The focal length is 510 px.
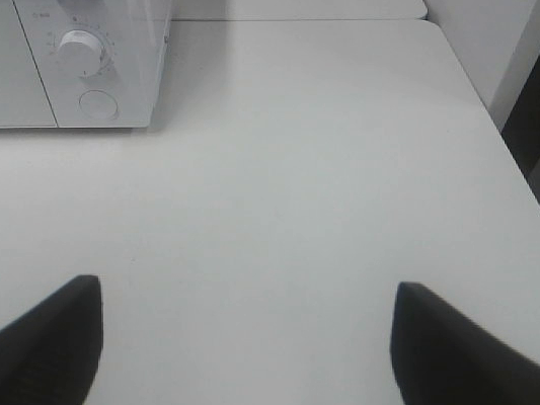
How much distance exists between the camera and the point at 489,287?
398 millimetres

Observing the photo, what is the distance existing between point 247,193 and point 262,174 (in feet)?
0.092

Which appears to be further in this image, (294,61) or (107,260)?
(294,61)

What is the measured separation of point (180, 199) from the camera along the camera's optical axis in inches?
17.86

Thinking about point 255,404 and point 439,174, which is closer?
point 255,404

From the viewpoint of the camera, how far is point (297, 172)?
1.561 ft

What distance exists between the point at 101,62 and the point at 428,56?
0.376m

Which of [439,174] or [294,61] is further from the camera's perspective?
[294,61]

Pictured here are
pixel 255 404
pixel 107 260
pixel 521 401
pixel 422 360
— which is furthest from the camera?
pixel 107 260

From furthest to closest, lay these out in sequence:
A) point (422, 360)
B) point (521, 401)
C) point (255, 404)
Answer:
point (255, 404), point (422, 360), point (521, 401)

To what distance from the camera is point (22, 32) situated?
1.375 ft

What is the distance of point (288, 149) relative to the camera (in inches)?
19.58

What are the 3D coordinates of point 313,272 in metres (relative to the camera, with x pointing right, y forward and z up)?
(0.034, 0.404, -0.055)

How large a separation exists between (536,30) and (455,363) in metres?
0.483

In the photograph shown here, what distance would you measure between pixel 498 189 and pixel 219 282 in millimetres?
263

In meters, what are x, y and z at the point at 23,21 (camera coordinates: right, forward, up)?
(-0.204, 0.411, 0.150)

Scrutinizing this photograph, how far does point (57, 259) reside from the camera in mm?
412

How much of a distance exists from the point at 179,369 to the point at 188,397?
0.021m

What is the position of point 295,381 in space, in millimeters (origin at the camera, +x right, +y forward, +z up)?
(17, 348, -120)

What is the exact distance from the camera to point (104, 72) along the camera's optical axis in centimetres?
45.3

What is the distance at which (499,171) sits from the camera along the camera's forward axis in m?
0.479

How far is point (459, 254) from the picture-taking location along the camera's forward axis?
1.370ft

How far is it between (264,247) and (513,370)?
13.46 inches
